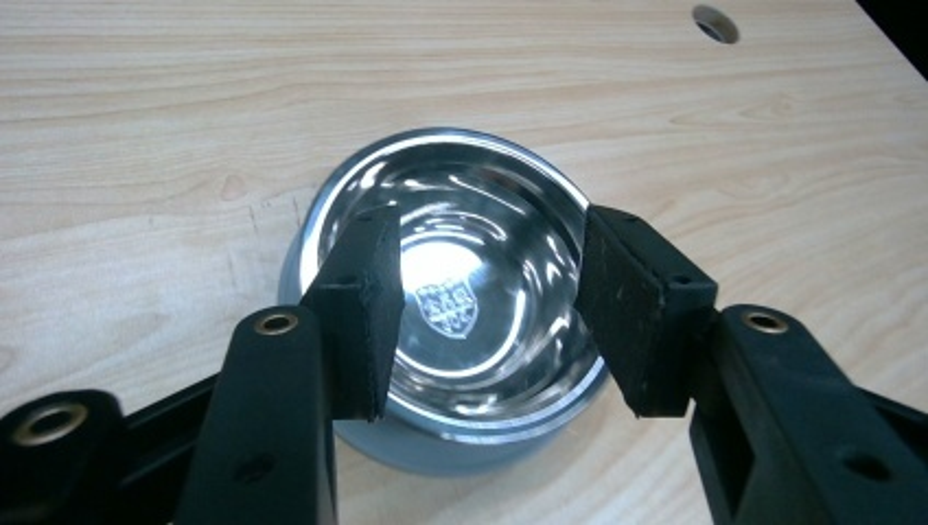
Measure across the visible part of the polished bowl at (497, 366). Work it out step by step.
True span ≈ 15.0 cm
Edges: (419, 130), (458, 471)
Apparent span = √((458 - 419)² + (471 - 130)²) = 343 px
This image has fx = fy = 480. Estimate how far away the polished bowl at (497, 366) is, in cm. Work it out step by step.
Depth = focal length × true span / apparent span = 480 × 15.0 / 343 = 21.0 cm
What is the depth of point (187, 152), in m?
0.236
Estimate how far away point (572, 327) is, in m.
0.215
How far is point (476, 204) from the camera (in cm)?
23.7
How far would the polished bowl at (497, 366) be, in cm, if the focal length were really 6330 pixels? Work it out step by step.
Depth = focal length × true span / apparent span = 6330 × 15.0 / 343 = 276.8 cm
